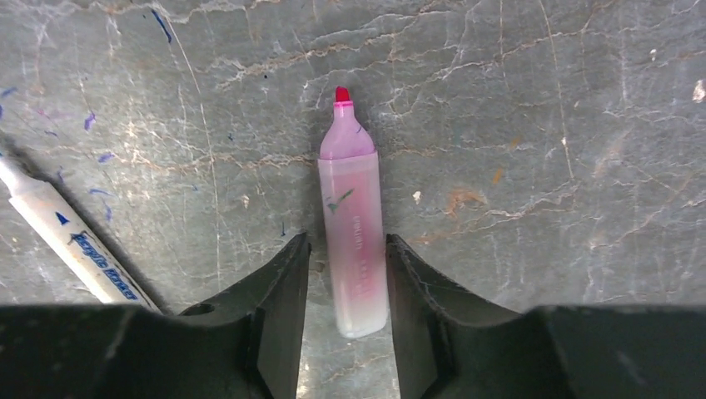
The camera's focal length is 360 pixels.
camera distance difference the surface at column 615, row 257 vs the surface at column 262, row 250: 3.5 cm
camera depth of the surface at column 22, row 233: 13.3 cm
the surface at column 652, row 43 behind the surface at column 90, row 283 (depth): 2.4 cm
